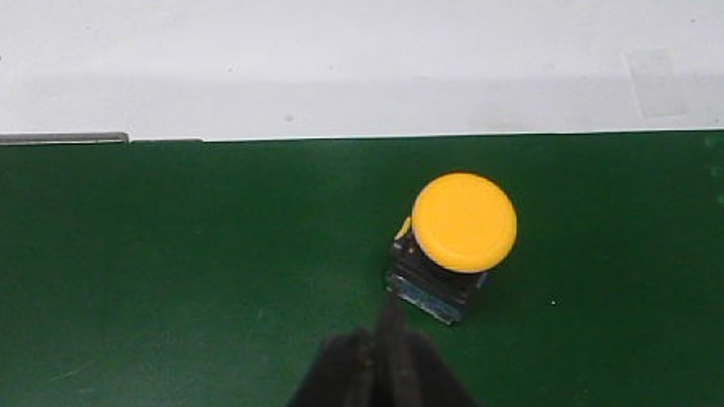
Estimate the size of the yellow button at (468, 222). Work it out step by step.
Actual span ≈ 3.9 cm
Edges: (412, 222), (515, 222)
Apparent span = 515 - 412 = 103 px
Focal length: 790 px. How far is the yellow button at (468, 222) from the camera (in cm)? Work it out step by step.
Distance from the camera = focal length * actual span / apparent span = 790 * 3.9 / 103 = 29.9 cm
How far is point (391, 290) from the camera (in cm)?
33.0
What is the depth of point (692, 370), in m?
0.348
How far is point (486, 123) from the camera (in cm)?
46.5
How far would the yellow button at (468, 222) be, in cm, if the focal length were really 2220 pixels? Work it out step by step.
Distance from the camera = focal length * actual span / apparent span = 2220 * 3.9 / 103 = 84.1 cm
